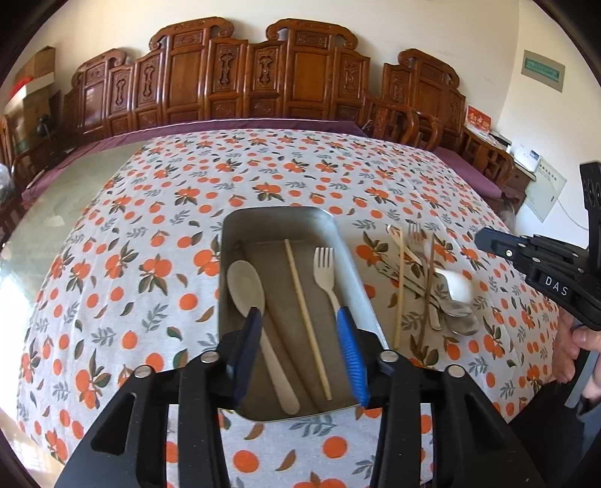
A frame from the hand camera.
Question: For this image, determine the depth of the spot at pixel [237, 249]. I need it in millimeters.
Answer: 272

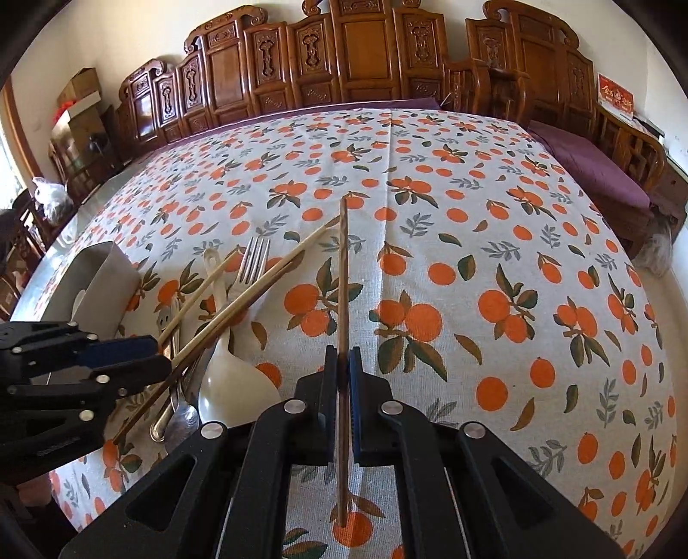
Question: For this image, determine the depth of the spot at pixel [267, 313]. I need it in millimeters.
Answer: 185

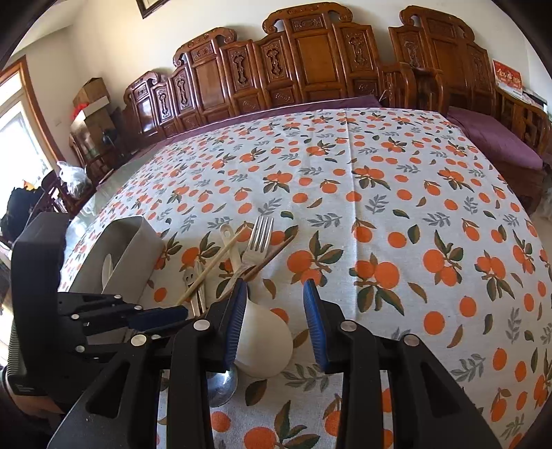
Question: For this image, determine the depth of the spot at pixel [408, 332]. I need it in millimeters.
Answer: 132

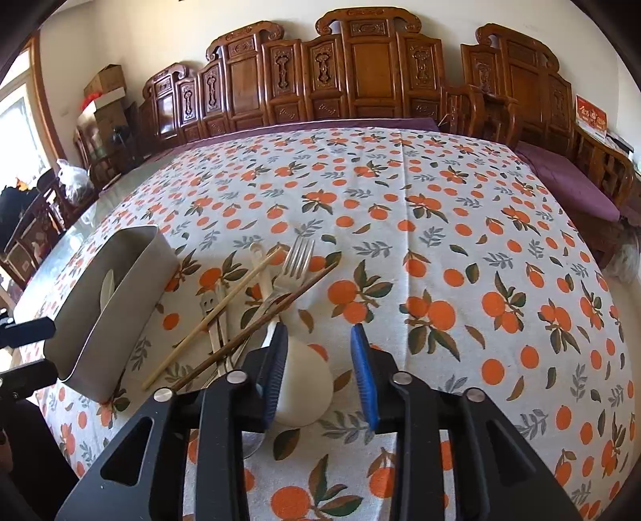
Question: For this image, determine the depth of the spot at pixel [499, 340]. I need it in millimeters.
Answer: 154

